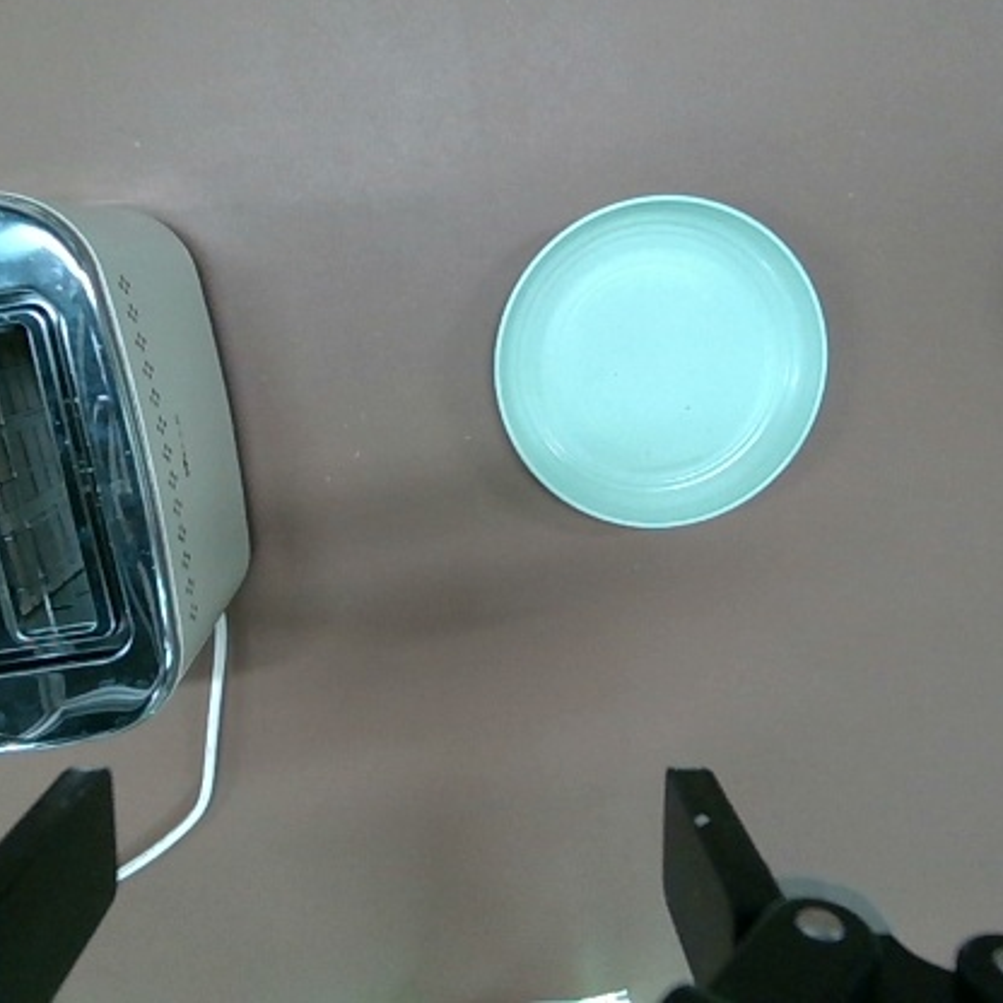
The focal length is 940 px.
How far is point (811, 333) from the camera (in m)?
0.557
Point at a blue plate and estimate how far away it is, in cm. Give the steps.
Pixel: (661, 338)
Edge pixels: (495, 361), (825, 361)
Size in pixels = 825 − 495 = 330 px
Physical size ≈ 19.8 cm
Depth = focal length × physical size ÷ size in pixels = 940 × 19.8 ÷ 330 = 56.4 cm
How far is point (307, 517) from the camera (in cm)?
59.4
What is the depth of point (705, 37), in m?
0.542
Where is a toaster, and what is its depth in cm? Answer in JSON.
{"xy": [49, 329], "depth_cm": 39.3}
